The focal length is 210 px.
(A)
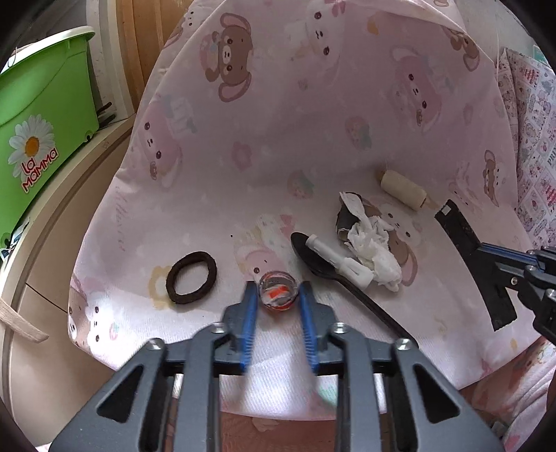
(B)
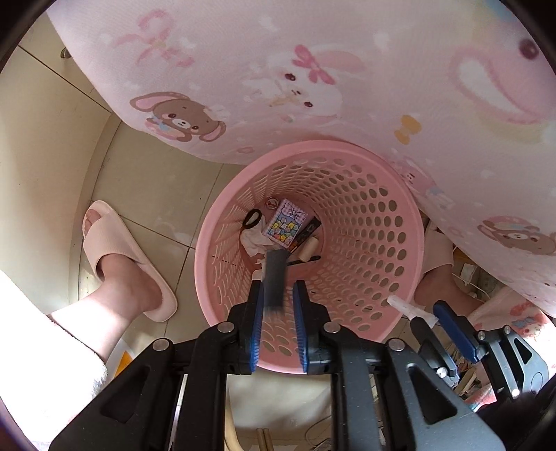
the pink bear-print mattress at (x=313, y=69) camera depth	78 millimetres
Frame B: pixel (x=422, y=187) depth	150 millimetres
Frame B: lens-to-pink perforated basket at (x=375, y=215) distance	262 millimetres
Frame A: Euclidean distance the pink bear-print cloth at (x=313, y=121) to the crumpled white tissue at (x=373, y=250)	128 millimetres
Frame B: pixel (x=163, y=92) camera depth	98 millimetres
